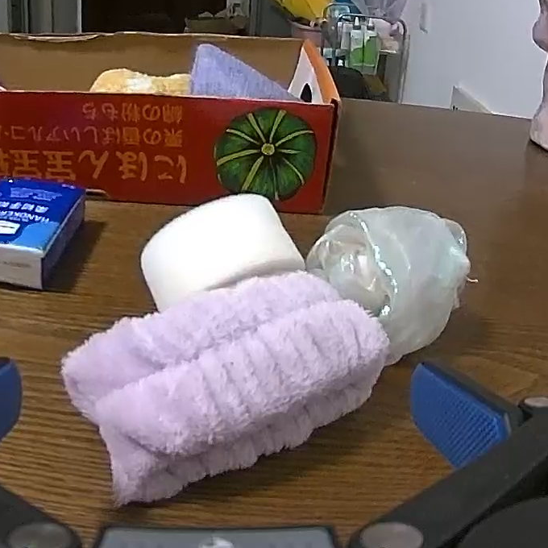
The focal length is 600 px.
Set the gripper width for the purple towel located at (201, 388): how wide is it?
About 5.6 centimetres
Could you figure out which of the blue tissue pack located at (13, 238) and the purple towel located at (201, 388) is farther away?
The blue tissue pack
